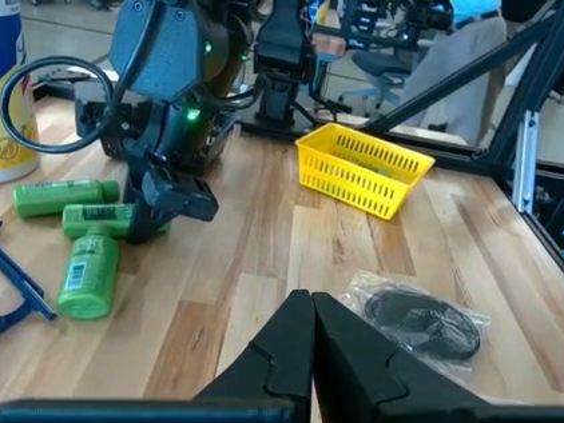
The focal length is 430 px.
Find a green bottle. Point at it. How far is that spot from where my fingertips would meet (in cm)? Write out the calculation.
Where the fingertips would meet: at (310, 318), depth ≈ 11.0 cm
Green bottle: at (84, 304), depth ≈ 31.9 cm
Ahead = object depth - fingertip depth = 31.9 - 11.0 = 20.9 cm
Right of the fingertips ≈ -14.7 cm
Down from the fingertips ≈ 2.7 cm
Straight-line distance = √(ahead² + right² + down²) = √(20.9² + (-14.7)² + 2.7²) = 25.7 cm
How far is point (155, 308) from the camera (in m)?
0.348
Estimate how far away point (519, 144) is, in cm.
64.3
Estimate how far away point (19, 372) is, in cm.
28.2
